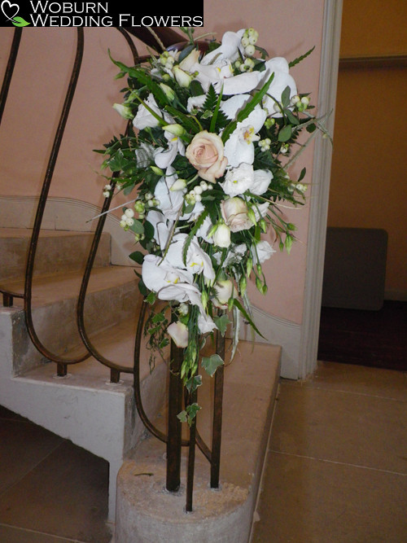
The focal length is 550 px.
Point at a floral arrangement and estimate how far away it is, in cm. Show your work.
Position in the image: (206, 181)
Endpoints: (183, 419), (229, 32)
Size in the image = sqrt((229 - 183)^2 + (419 - 32)^2) = 390 px
Real size ≈ 63.4 cm
Depth = focal length * real size / size in the image = 550 * 63.4 / 390 = 89.4 cm
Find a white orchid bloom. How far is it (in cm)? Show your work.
Position in the image: (225, 78)
Endpoints: (195, 73), (258, 84)
Size in the image = sqrt((258 - 195)^2 + (84 - 73)^2) = 64 px
Real size ≈ 9.8 cm
Depth = focal length * real size / size in the image = 550 * 9.8 / 64 = 84.2 cm
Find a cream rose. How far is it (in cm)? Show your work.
Position in the image: (207, 155)
Endpoints: (200, 132), (215, 181)
Size in the image = sqrt((215 - 200)^2 + (181 - 132)^2) = 51 px
Real size ≈ 7.6 cm
Depth = focal length * real size / size in the image = 550 * 7.6 / 51 = 82.0 cm
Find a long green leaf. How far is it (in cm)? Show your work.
Position in the image: (247, 109)
Endpoints: (222, 140), (273, 74)
Size in the image = sqrt((273 - 222)^2 + (140 - 74)^2) = 83 px
Real size ≈ 12.4 cm
Depth = focal length * real size / size in the image = 550 * 12.4 / 83 = 82.2 cm
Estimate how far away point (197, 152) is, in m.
0.813
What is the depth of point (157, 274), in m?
0.897
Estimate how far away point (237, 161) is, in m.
0.859
